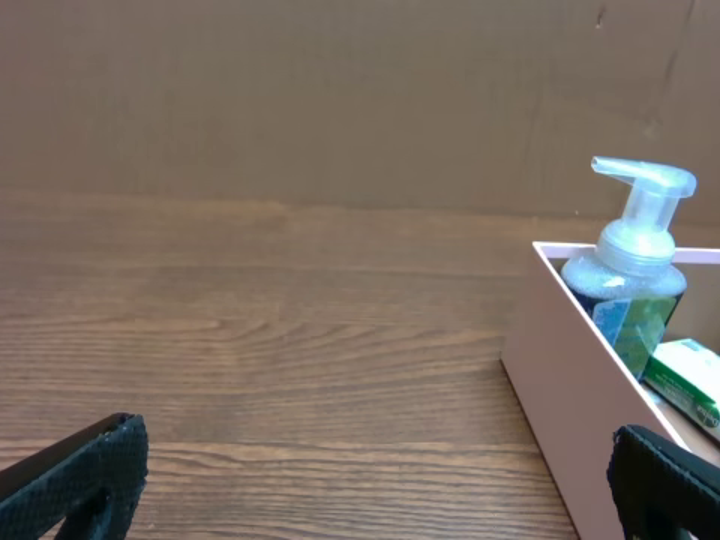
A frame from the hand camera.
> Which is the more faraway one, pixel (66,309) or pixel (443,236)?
pixel (443,236)
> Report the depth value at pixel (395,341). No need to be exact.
15 inches
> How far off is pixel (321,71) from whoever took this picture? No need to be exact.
21 inches
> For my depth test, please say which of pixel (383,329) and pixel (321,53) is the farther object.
pixel (321,53)
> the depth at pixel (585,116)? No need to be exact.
22 inches
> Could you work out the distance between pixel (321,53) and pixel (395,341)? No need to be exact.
13 inches
